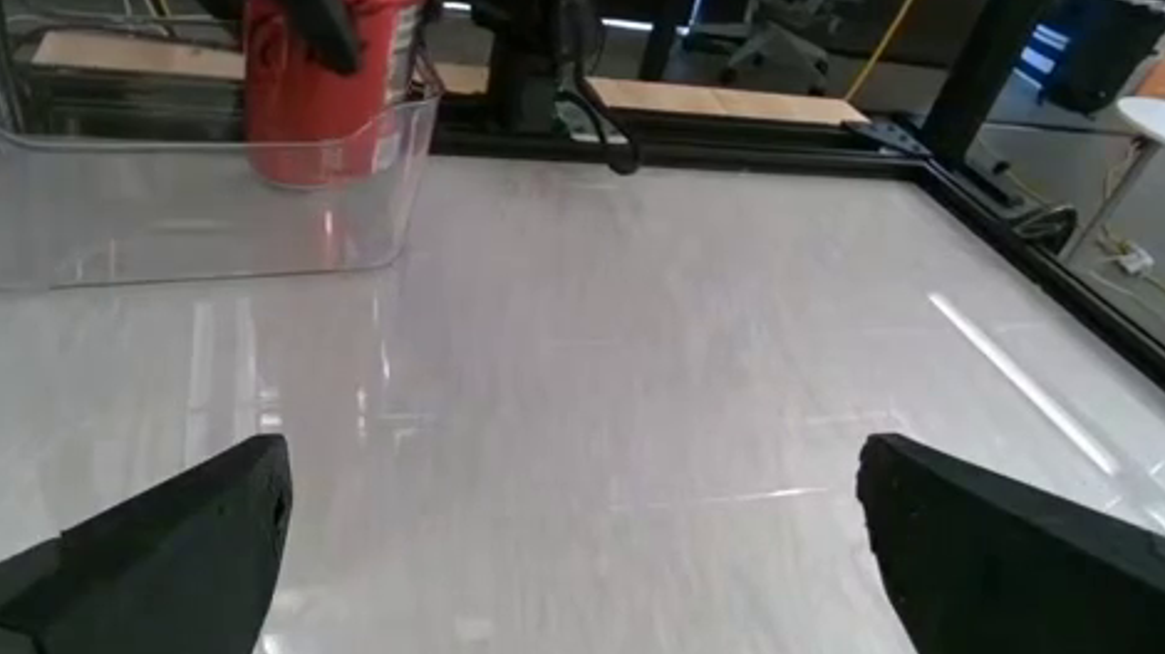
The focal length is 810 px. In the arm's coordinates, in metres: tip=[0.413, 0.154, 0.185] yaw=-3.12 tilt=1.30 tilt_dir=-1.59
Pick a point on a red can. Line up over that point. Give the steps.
Red can: pixel (311, 105)
Spot straight below the gripper: below the picture
Gap right in the picture ≈ -0.096 m
Gap up in the picture ≈ 0.318 m
Picture right, in the arm's axes = (cos(yaw), sin(yaw)) = (cos(-3.12), sin(-3.12)) = (-1.000, -0.022)
Picture up, in the arm's axes = (-sin(yaw), cos(yaw)) = (0.022, -1.000)
Move = gap right × picture right + gap up × picture up = -0.096 × (-1.000, -0.022) + 0.318 × (0.022, -1.000) = (0.103, -0.316) m
Target = tip + move = (0.413, 0.154) + (0.103, -0.316) = (0.516, -0.162) m
Length of the move = √(0.103² + (-0.316)²) = 0.332 m
Lined up before the move (within 0.02 m)? 0.332 ≥ 0.02, so no
